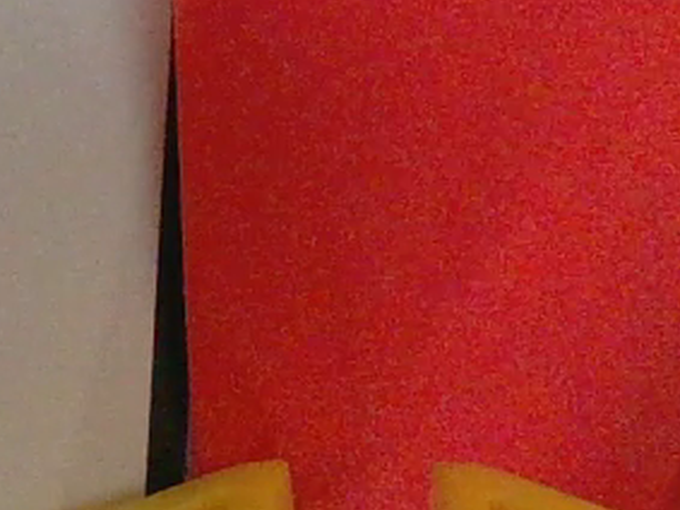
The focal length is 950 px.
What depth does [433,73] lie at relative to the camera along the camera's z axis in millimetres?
92

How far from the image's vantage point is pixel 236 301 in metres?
0.086

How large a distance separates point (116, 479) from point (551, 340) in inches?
2.08

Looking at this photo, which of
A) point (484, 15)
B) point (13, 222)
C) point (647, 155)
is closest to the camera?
point (13, 222)

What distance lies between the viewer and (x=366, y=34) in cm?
8.6

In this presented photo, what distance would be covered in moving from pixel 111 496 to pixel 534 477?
55mm

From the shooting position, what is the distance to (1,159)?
0.072 metres

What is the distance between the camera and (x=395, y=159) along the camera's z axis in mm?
92

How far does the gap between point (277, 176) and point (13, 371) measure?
0.089 feet

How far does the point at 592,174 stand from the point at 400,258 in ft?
0.096

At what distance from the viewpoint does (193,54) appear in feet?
0.257

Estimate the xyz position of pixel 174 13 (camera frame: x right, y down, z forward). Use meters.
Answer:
(-0.014, -0.020, 0.078)

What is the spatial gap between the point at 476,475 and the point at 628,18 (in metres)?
0.055

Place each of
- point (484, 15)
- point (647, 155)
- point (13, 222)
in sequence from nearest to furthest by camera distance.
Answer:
point (13, 222)
point (484, 15)
point (647, 155)

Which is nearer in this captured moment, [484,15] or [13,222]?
[13,222]

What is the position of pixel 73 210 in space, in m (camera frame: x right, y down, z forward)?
(-0.022, -0.004, 0.077)

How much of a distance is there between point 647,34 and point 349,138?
1.75 inches

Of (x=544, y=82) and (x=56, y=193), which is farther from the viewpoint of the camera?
(x=544, y=82)

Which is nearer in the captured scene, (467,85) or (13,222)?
(13,222)

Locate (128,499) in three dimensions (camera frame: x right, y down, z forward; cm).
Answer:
(-1.9, 2.1, 8.6)

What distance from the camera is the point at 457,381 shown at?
0.104 meters

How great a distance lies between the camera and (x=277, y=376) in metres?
0.090

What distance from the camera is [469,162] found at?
9.7cm
